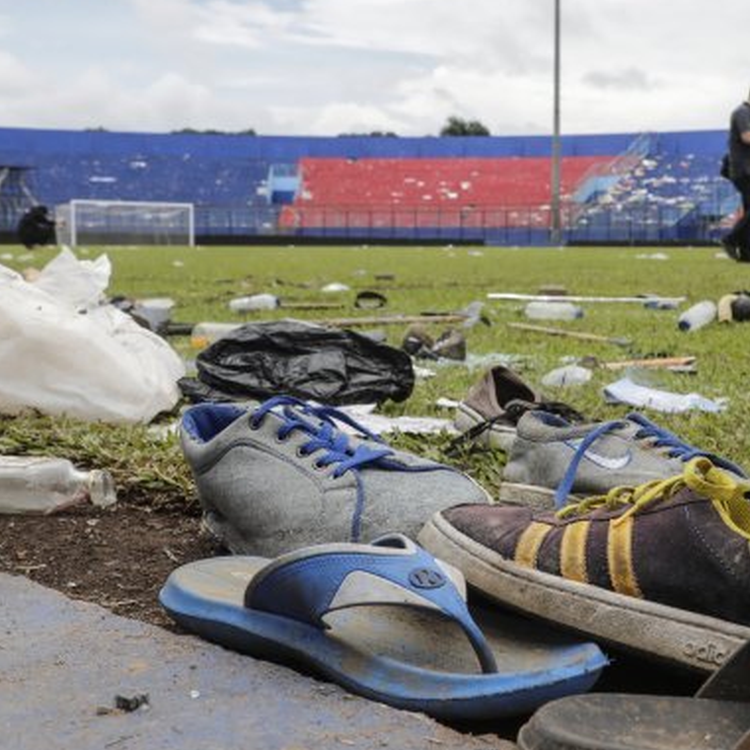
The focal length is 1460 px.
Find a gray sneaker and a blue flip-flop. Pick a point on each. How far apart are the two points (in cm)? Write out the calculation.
Gray sneaker: pixel (608, 462), depth ≈ 86.3 cm
Blue flip-flop: pixel (381, 628), depth ≈ 65.8 cm
Offset in the image plane ≈ 12.6 cm
Depth offset = 86.3 - 65.8 = 20.5 cm
Straight-line distance = sqrt(offset in the image plane^2 + depth offset^2) = sqrt(12.6^2 + 20.5^2) = 24.1 cm
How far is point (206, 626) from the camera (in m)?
0.670
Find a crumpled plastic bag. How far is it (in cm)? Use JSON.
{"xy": [4, 342], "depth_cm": 121.5}
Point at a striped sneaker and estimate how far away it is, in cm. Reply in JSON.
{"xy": [658, 561], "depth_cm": 65.8}
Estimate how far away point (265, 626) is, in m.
0.650
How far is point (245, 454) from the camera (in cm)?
81.6
